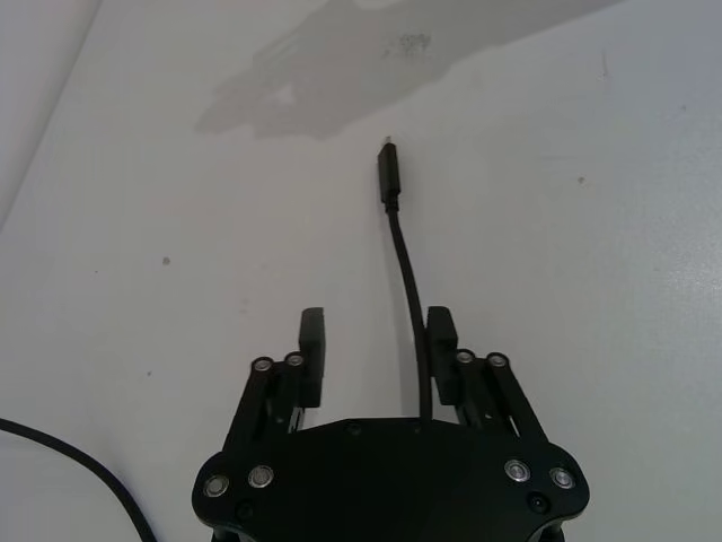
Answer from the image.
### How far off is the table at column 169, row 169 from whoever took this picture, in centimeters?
25.1 centimeters

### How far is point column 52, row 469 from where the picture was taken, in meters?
0.193 meters

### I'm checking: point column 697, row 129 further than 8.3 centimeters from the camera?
Yep

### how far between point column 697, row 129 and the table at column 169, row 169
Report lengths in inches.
10.2 inches

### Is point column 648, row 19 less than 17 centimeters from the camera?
Nope

